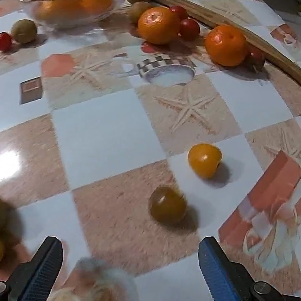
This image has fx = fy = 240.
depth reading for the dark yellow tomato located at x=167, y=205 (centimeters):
13
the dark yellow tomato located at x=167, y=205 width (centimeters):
2
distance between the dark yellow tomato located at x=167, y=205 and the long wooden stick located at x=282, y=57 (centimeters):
20
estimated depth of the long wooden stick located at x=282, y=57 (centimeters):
18
